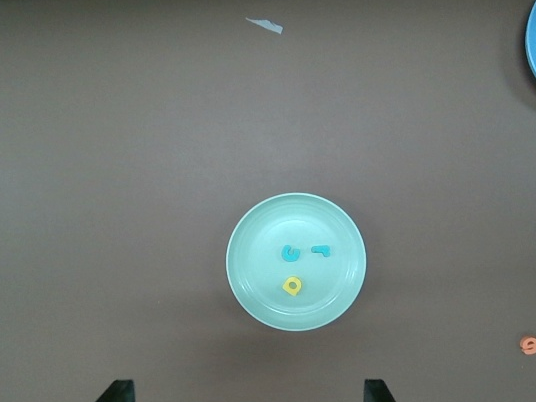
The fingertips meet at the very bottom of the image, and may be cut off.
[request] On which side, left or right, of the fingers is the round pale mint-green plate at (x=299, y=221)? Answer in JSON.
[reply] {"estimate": "right"}
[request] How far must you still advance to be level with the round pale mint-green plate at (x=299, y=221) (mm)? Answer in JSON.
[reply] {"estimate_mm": 405}
